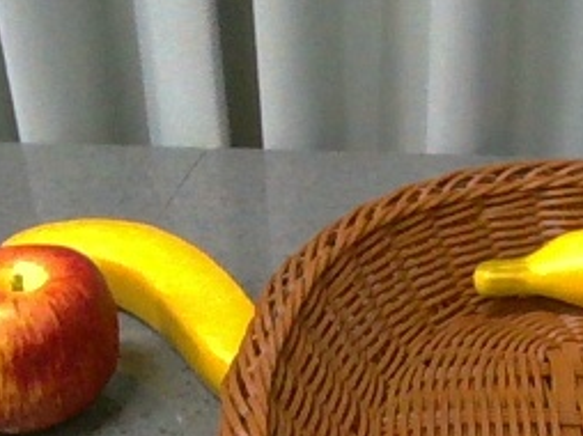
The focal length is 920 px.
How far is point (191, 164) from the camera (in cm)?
61.0
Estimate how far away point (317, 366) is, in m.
0.329
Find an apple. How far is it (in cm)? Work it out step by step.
Position in the image: (21, 317)
Edges: (16, 247), (30, 430)
Size in pixels = √((30 - 16)² + (430 - 247)²) = 184 px
Real size ≈ 7.2 cm
Depth = focal length · real size / size in pixels = 920 · 7.2 / 184 = 36.0 cm
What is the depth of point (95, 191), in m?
0.570
